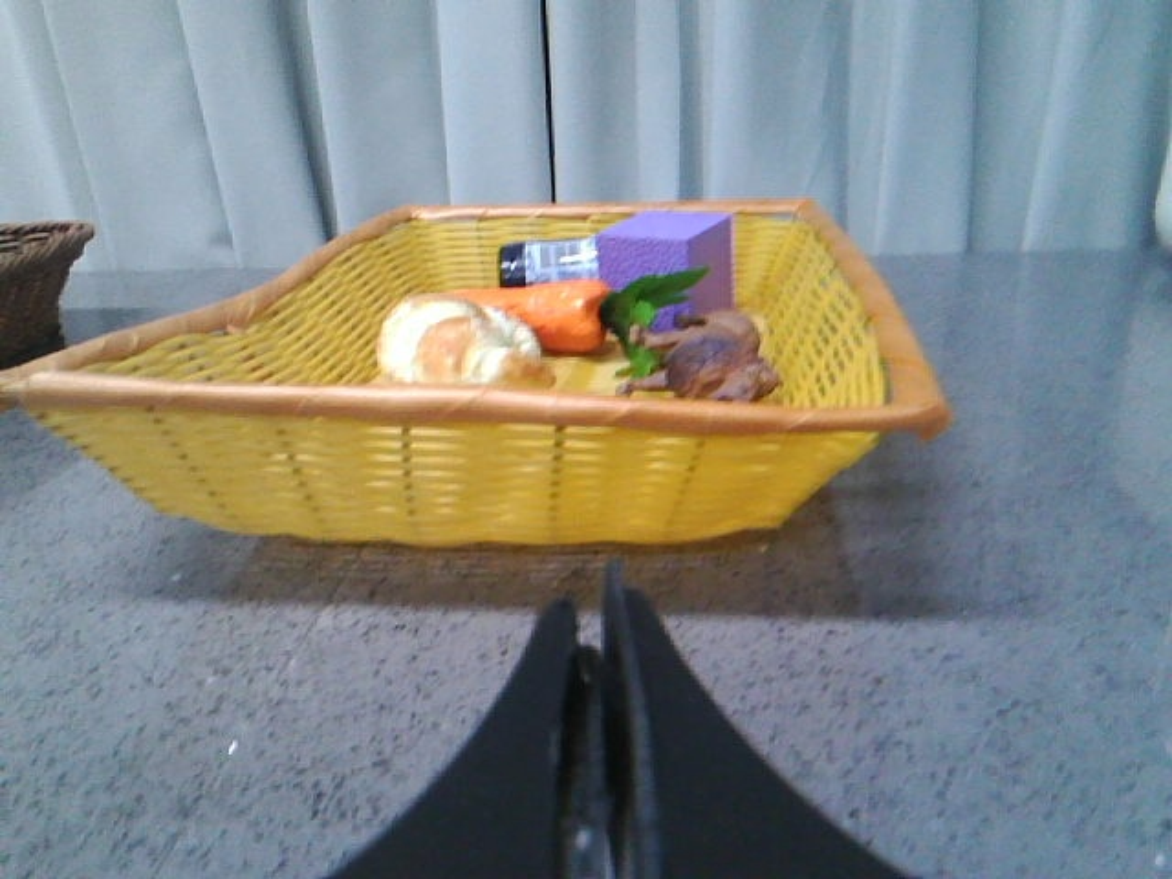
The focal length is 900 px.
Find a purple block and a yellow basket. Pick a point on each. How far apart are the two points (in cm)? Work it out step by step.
Purple block: at (656, 242), depth ≈ 49.9 cm
Yellow basket: at (238, 411), depth ≈ 26.0 cm
Offset across the image ≈ 16.9 cm
Depth offset = 49.9 - 26.0 = 23.9 cm
Total distance = √(offset across the image² + depth offset²) = √(16.9² + 23.9²) = 29.3 cm
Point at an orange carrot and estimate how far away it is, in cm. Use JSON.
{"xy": [559, 310], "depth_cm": 49.3}
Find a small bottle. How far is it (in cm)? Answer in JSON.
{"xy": [568, 257], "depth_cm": 55.6}
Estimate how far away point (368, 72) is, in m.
0.728
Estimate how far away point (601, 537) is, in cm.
29.4
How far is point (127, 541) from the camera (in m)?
0.350
